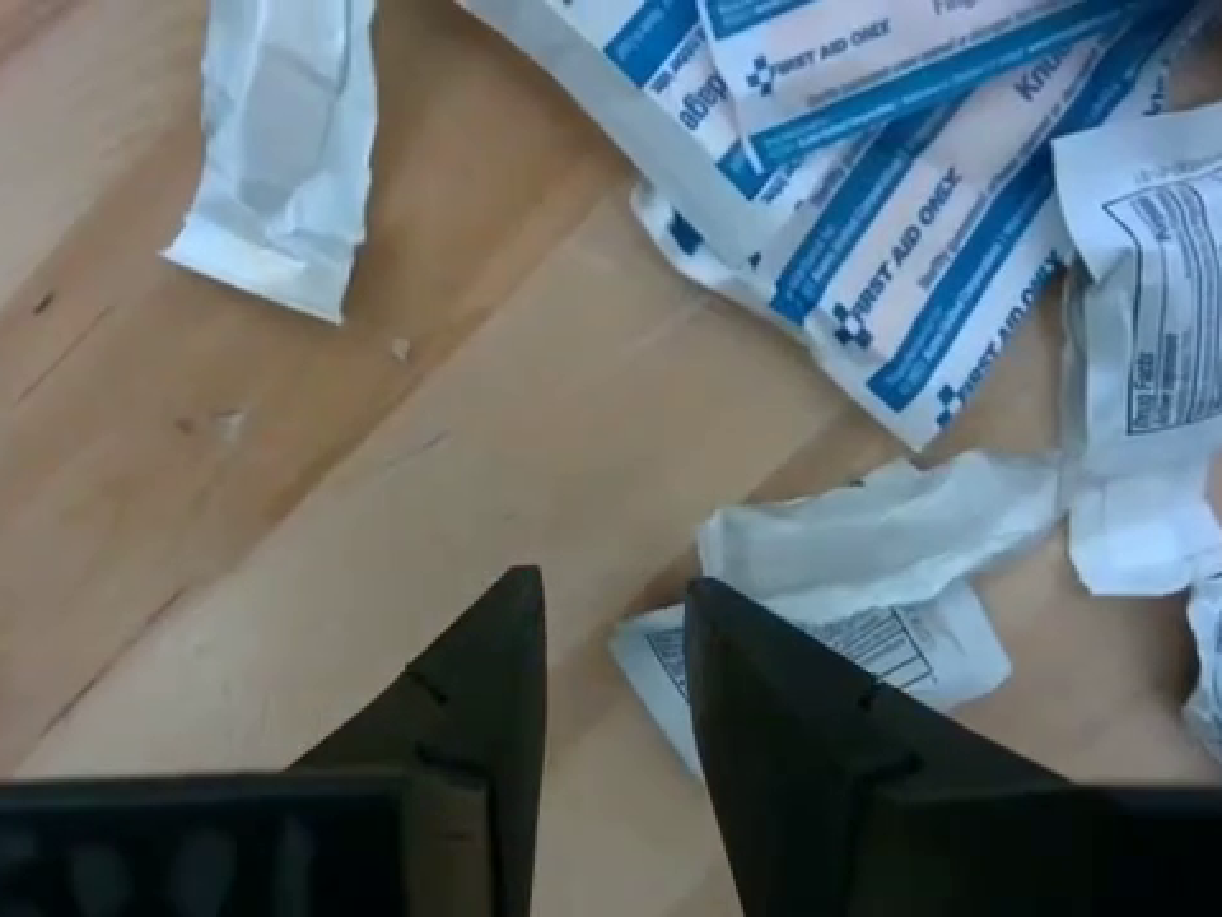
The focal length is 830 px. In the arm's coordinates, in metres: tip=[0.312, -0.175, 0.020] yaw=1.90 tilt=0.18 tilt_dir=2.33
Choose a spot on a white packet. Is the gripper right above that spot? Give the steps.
White packet: at (1213, 227)
Where the gripper would land: (607, 579)
Offset right in the image ≈ 0.077 m
Offset up in the image ≈ 0.049 m
Image right, in the arm's axes = (cos(yaw), sin(yaw)) = (cos(1.90), sin(1.90)) = (-0.323, 0.946)
Image up, in the arm's axes = (-sin(yaw), cos(yaw)) = (-0.946, -0.323)
Move = offset right × image right + offset up × image up = 0.077 × (-0.323, 0.946) + 0.049 × (-0.946, -0.323) = (-0.071, 0.057) m
Target = tip + move = (0.312, -0.175) + (-0.071, 0.057) = (0.241, -0.118) m
Distance to move = √((-0.071)² + 0.057²) = 0.091 m
Lined up (within 0.02 m)? 0.091 ≥ 0.02, so no
